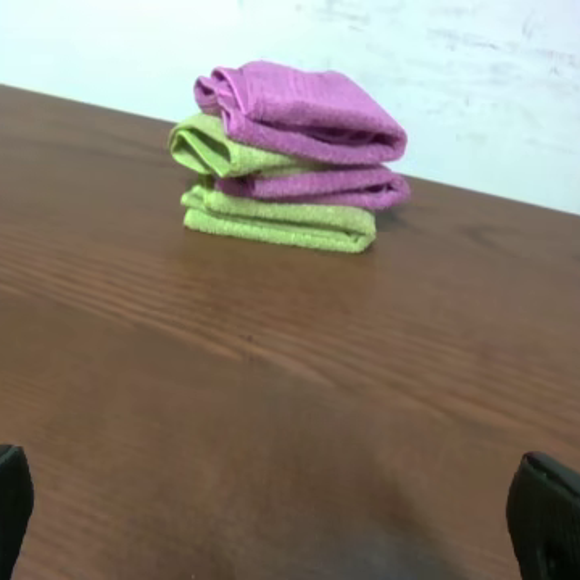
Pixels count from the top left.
Sideways distance, fingertips to the purple cloth located at [300, 113]?
2.5cm to the right
In the gripper's own coordinates, how far up or down is the purple cloth located at [300, 113] from its approach axis?
1.9cm up
Can you tell how far the purple cloth located at [300, 113] is from the camera?
Around 39.2cm
